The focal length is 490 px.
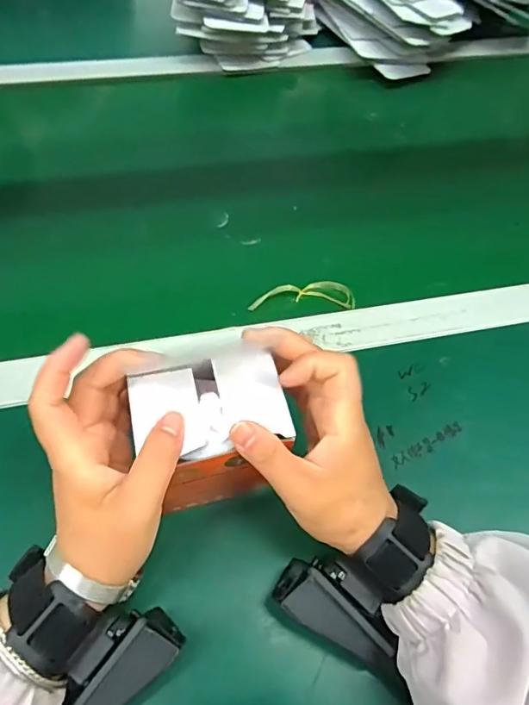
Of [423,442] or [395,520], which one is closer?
[395,520]

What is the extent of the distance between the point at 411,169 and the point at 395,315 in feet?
0.894

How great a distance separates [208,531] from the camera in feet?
1.108

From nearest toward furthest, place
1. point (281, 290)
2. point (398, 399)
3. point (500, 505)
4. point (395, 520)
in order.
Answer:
point (395, 520) < point (500, 505) < point (398, 399) < point (281, 290)

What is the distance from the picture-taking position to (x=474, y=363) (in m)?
0.433

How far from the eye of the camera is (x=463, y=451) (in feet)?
1.270

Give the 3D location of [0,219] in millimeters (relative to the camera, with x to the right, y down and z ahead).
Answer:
(-261, -132, 486)

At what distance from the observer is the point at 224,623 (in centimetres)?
31.6

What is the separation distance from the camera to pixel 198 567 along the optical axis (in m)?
0.330

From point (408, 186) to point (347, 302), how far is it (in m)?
0.244

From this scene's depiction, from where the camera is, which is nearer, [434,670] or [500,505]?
[434,670]

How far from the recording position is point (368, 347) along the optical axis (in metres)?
0.424

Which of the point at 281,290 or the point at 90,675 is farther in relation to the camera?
the point at 281,290

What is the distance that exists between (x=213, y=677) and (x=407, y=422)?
0.224 m

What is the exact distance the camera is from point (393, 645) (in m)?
0.278

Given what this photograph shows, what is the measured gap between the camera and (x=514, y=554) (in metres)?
0.274

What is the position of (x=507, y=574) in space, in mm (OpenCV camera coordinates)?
(131, 119, 264)

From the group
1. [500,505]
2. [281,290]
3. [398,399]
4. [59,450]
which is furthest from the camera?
[281,290]

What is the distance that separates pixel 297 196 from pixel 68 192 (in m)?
0.237

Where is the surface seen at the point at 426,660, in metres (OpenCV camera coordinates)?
(0.084, 0.160, 0.255)

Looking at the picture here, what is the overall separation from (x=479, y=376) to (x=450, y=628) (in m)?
0.234

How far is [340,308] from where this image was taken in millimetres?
449

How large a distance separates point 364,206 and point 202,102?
0.298 meters
